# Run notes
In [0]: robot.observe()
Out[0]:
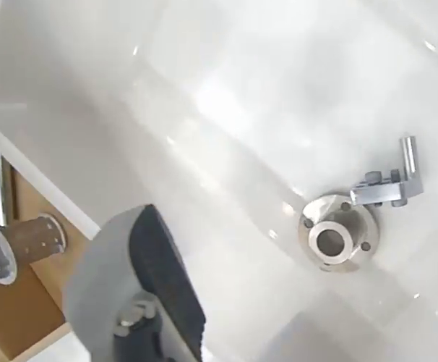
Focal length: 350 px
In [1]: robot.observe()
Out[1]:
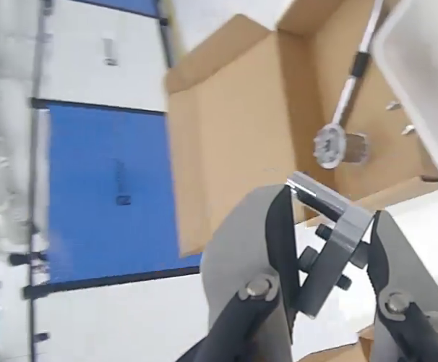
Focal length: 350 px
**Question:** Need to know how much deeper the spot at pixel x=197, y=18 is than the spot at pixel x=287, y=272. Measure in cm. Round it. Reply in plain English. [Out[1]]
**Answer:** The spot at pixel x=197, y=18 is 243 cm farther back.

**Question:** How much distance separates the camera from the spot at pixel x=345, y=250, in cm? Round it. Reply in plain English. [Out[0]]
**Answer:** It's roughly 20 cm from the lens.

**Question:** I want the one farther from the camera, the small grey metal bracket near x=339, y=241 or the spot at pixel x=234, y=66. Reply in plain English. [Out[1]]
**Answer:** The more distant is the spot at pixel x=234, y=66.

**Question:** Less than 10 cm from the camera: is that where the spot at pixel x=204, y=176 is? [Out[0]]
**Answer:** No.

